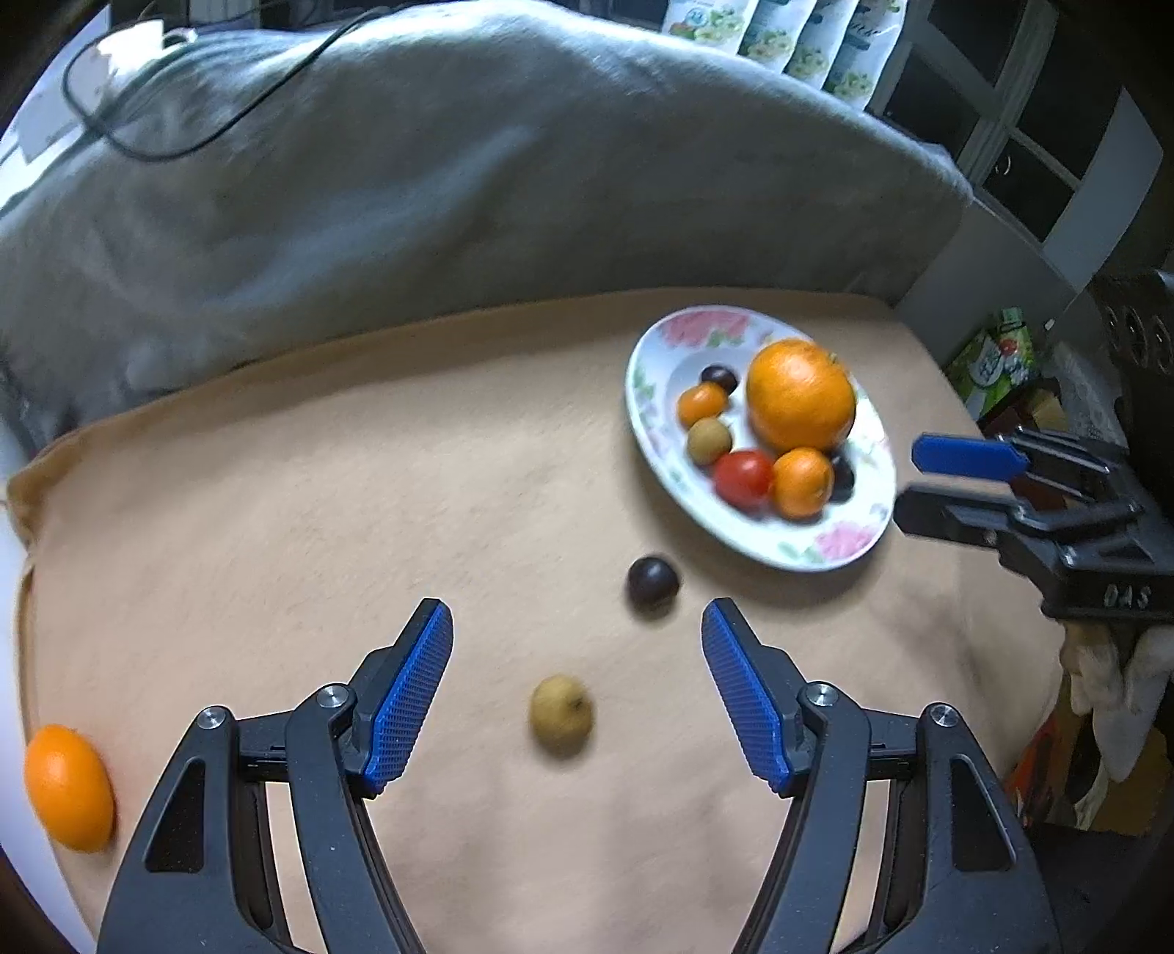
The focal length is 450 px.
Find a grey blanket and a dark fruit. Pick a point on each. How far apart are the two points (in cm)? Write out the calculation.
Grey blanket: pixel (440, 205), depth ≈ 17.6 cm
Dark fruit: pixel (651, 583), depth ≈ 19.2 cm
Gap across the image ≈ 20.0 cm
Depth gap = 19.2 − 17.6 = 1.6 cm
Distance = √(gap across the image² + depth gap²) = √(20.0² + 1.6²) = 20.1 cm
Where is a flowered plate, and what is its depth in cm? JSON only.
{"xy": [803, 558], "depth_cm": 19.5}
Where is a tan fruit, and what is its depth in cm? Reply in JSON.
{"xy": [560, 715], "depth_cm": 15.5}
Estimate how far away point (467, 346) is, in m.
0.258
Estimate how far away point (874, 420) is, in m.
0.250
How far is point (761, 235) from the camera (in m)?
0.268
